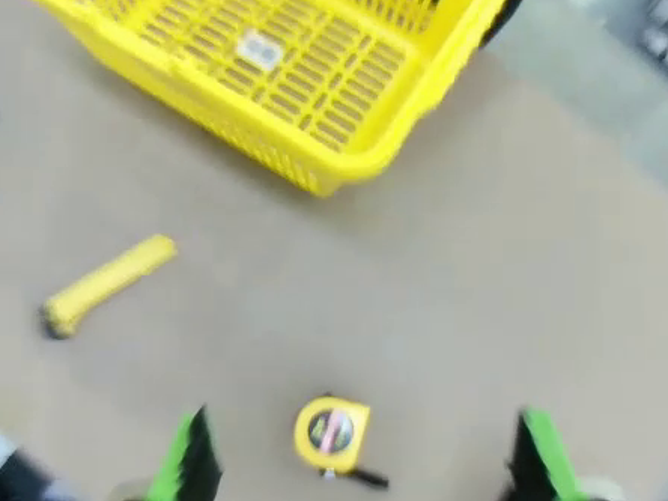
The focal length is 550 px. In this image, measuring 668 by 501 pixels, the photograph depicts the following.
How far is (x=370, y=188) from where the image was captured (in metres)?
0.501

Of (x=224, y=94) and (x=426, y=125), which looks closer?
(x=224, y=94)

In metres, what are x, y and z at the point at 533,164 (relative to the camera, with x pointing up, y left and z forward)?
(0.086, -0.199, 0.517)

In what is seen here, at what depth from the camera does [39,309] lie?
45.9 cm

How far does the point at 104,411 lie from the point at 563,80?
5.318 ft

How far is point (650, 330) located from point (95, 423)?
55.5cm

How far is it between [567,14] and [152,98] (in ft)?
5.379

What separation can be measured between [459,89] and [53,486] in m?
0.642

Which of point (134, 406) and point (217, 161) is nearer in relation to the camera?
point (134, 406)

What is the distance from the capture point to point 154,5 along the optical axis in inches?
20.23

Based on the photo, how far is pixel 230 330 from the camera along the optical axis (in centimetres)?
47.0

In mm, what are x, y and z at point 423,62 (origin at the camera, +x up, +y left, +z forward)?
(189, -89, 519)

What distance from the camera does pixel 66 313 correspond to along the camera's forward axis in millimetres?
448

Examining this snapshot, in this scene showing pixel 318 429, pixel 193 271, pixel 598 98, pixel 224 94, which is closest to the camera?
pixel 224 94

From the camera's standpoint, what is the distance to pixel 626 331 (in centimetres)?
49.7

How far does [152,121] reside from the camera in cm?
49.9

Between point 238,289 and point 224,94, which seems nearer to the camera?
point 224,94

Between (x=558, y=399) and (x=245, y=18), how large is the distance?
0.490 metres

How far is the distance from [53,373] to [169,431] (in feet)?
0.402

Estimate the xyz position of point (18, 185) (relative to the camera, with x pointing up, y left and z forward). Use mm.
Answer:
(64, 314, 479)

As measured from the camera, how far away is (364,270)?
488mm

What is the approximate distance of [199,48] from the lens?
1.669 feet

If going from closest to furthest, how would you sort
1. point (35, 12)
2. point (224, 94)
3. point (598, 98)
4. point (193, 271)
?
1. point (224, 94)
2. point (193, 271)
3. point (35, 12)
4. point (598, 98)
